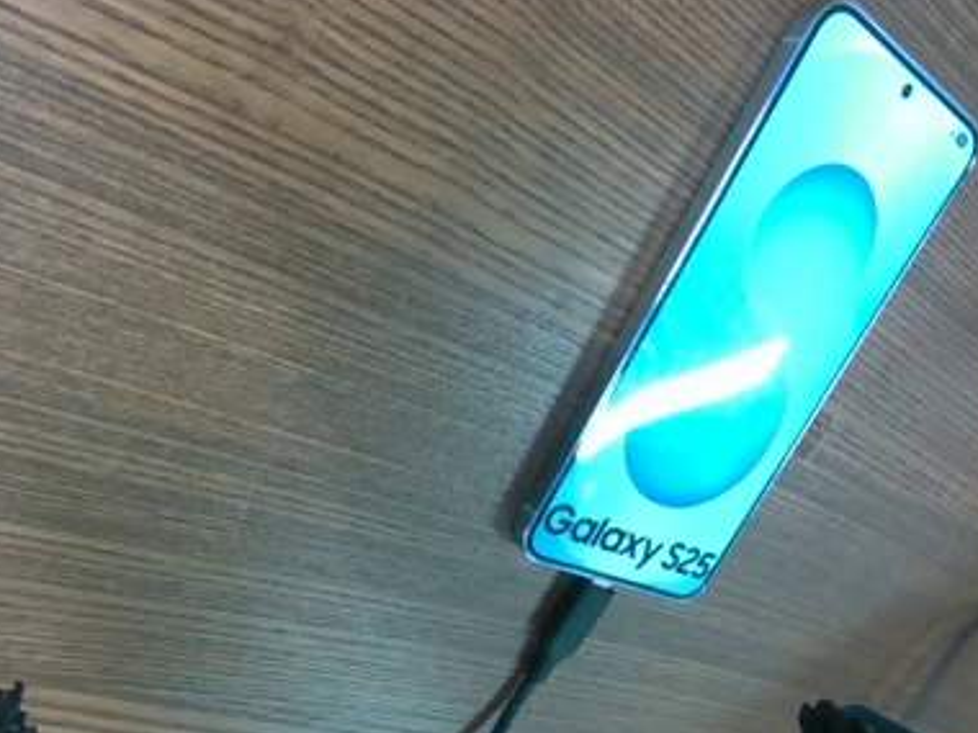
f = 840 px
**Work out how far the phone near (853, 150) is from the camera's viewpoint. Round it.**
20 centimetres.

